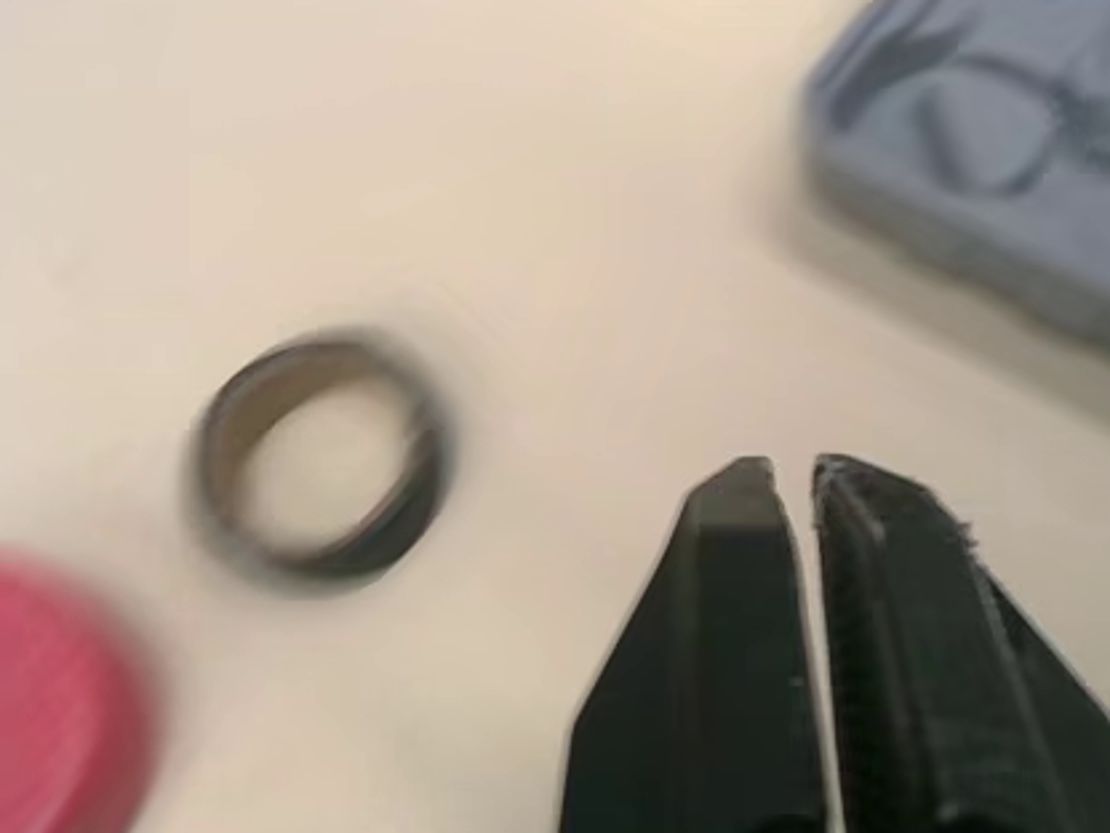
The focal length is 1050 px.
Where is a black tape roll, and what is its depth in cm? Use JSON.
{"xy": [302, 372], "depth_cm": 18.3}
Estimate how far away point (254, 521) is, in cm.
17.6
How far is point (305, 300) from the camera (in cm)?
19.7
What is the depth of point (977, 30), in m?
0.21
